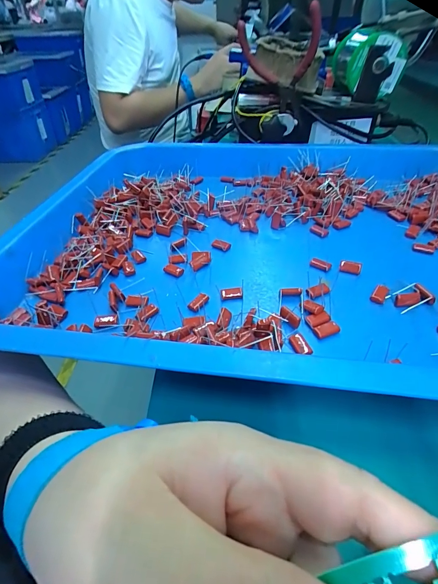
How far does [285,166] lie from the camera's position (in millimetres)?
399

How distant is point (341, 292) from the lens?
9.72 inches

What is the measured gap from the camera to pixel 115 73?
811 millimetres

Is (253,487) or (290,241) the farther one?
(290,241)

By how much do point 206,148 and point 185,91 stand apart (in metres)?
0.561

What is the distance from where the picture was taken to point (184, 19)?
1175 millimetres

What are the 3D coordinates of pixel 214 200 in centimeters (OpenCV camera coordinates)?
(-0.5, -9.4, 34.7)

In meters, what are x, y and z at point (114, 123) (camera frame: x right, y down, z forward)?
(-0.275, -0.442, 0.884)

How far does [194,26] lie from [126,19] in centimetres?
50.7

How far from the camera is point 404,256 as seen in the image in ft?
0.912

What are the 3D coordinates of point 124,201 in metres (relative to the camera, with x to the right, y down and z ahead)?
(-0.097, -0.093, 0.347)

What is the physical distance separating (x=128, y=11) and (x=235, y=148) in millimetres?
642

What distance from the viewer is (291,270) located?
0.874 ft

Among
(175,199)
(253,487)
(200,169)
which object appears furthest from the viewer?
(200,169)

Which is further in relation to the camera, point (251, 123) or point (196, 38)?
point (196, 38)

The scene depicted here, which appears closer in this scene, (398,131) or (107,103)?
(398,131)

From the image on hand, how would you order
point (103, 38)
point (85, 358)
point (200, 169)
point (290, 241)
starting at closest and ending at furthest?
point (85, 358)
point (290, 241)
point (200, 169)
point (103, 38)

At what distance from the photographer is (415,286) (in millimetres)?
236

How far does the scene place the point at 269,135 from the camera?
0.427 metres

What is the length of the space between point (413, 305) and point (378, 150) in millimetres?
237

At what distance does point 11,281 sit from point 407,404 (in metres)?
0.271

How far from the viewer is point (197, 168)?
16.55 inches

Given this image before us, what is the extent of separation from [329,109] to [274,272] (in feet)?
0.950
